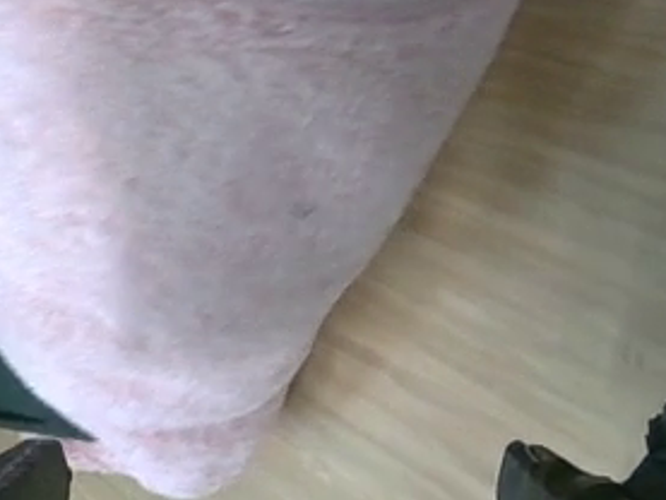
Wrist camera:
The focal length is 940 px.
How far is the point at column 10, row 164 away from the point at column 306, row 457?
(1) 24 cm
(2) 14 cm
(3) 39 cm
(2) 14 cm
Estimate the true distance between the point at column 349, row 393 and the point at column 489, row 231.
(1) 30 cm
(2) 14 cm
(3) 7 cm
(3) 7 cm
For the log: distance between the point at column 477, row 272 and the point at column 578, row 431?
(1) 6 cm
(2) 12 cm
(3) 3 cm
(3) 3 cm
I'd like the distance from the camera to the point at column 530, row 479.
(1) 14 cm
(2) 30 cm
(3) 144 cm
(4) 66 cm
(1) 14 cm
